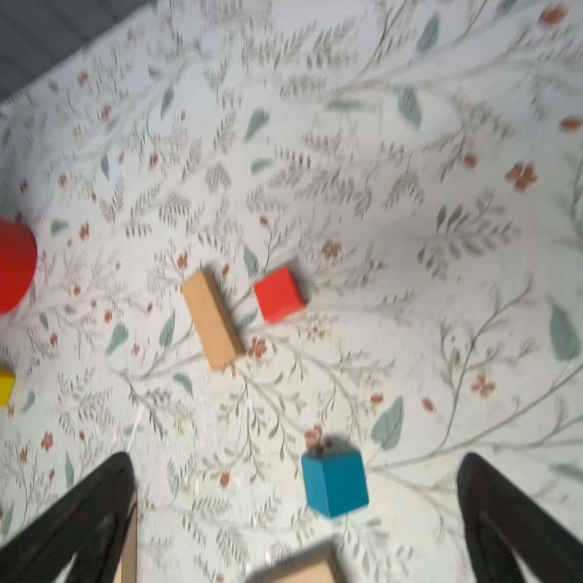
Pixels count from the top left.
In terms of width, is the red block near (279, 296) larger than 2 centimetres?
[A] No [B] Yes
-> B
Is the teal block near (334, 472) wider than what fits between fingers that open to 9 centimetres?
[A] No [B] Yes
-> A
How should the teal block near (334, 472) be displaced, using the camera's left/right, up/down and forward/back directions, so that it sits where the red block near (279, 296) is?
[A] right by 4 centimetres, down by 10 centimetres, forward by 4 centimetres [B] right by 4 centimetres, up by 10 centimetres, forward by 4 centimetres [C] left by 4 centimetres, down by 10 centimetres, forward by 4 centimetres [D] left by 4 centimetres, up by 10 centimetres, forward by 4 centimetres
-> D
